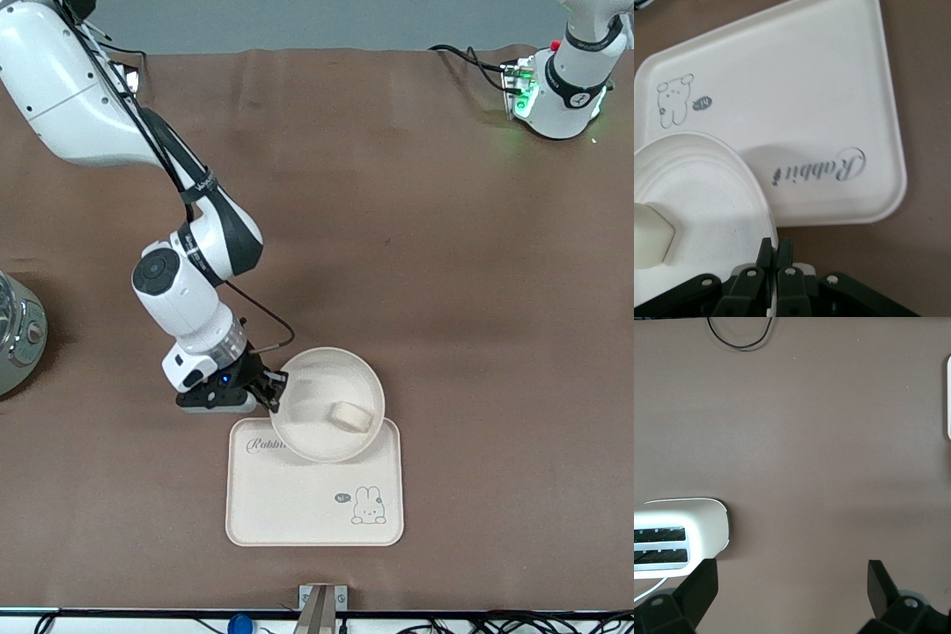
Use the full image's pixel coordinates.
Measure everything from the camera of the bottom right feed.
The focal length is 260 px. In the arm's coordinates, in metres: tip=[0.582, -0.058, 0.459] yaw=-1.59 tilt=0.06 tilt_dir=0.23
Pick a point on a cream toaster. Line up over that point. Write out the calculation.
Cream toaster: pixel (658, 539)
Going straight down, the gripper lands at: (807, 499)
Gap right in the picture ~ -0.290 m
Gap up in the picture ~ -0.059 m
Picture right, in the arm's axes = (cos(yaw), sin(yaw)) = (cos(-1.59), sin(-1.59)) = (-0.019, -1.000)
Picture up, in the arm's axes = (-sin(yaw), cos(yaw)) = (1.000, -0.019)
Move = gap right * picture right + gap up * picture up = -0.290 * (-0.019, -1.000) + (-0.059) * (1.000, -0.019) = (-0.053, 0.291) m
Target = tip + move = (0.582, -0.058) + (-0.053, 0.291) = (0.529, 0.233) m
Distance to move = sqrt((-0.053)**2 + 0.291**2) = 0.296 m
Lined up before the move (within 0.02 m)? 0.296 >= 0.02, so no
